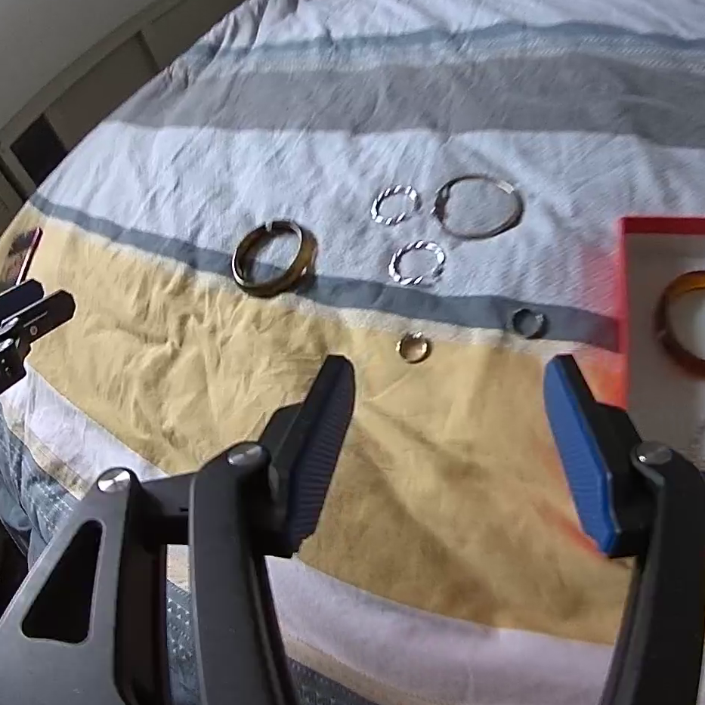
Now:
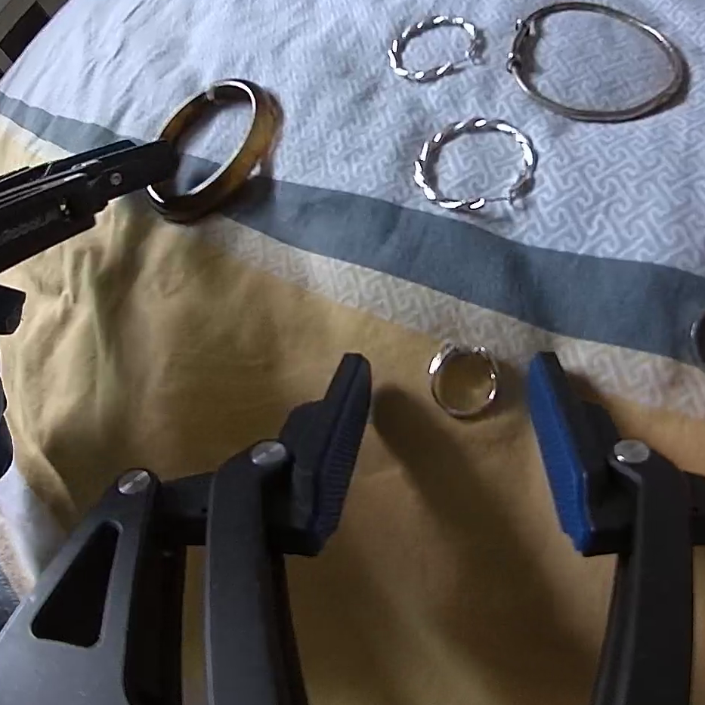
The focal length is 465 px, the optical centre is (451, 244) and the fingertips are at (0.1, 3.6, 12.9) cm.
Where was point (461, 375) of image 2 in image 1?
[411, 346]
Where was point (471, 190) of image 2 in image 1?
[415, 274]
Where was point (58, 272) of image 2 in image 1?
[163, 328]
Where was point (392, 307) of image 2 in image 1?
[381, 324]
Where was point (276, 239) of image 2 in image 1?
[321, 303]
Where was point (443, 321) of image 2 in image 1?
[403, 327]
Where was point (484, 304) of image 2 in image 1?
[421, 318]
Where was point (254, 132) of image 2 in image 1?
[302, 251]
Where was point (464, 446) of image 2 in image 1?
[414, 373]
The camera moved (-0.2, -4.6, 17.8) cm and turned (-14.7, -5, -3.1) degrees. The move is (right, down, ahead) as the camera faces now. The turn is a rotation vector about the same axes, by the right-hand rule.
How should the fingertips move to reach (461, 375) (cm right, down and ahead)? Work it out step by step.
In image 1: (411, 346)
Lens distortion: small
Corrected for the turn = (411, 346) rotated by (14.7, 5, 3.1) degrees = (450, 224)
Shift in y = 224 - 375 = -151 px
Pixels from centre = 224 - 244 = -20 px
Depth = (focal length × move down - pixels from centre × move ahead) / shift = (465 × (-4.6) - (-20) × 17.8) / (-151) = (-2139 - (-356)) / (-151) = -1783 / (-151) = 11.8 cm
Right of the camera = (x - centre x) × depth / focal length = (461 - 451) × 11.8 / 465 = 0.3 cm
Down from the camera = (y - centre y) × depth / focal length = (375 - 244) × 11.8 / 465 = 3.3 cm
From the fingertips = (right, down, depth) - fingertips = (0.3, 3.3, 11.8) - (0.1, 3.6, 12.9) = (0.2, -0.3, -1.1) cm
Would the fingertips close on that exact spot? yes
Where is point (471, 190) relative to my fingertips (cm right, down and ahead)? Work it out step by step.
In image 1: (415, 274)
Lens distortion: small
Corrected for the turn = (415, 274) rotated by (14.7, 5, 3.1) degrees = (457, 153)
Shift in y = 153 - 190 = -37 px
Pixels from centre = 153 - 244 = -91 px
Depth = (focal length × move down - pixels from centre × move ahead) / shift = (465 × (-4.6) - (-91) × 17.8) / (-37) = (-2139 - (-1619.8)) / (-37) = -519.2 / (-37) = 14.0 cm
Right of the camera = (x - centre x) × depth / focal length = (471 - 451) × 14.0 / 465 = 0.6 cm
Down from the camera = (y - centre y) × depth / focal length = (190 - 244) × 14.0 / 465 = -1.6 cm
From the fingertips = (right, down, depth) - fingertips = (0.6, -1.6, 14.0) - (0.1, 3.6, 12.9) = (0.5, -5.2, 1.1) cm
Would the fingertips close on that exact spot? no
